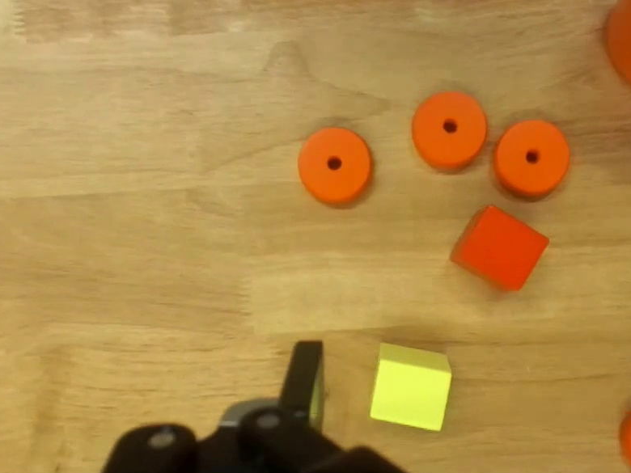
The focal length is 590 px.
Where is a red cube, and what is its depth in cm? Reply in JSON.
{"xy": [502, 248], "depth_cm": 26.8}
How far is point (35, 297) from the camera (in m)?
0.300
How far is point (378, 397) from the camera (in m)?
0.273
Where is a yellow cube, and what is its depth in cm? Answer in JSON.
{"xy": [411, 392], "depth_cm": 27.3}
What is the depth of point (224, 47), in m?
0.299
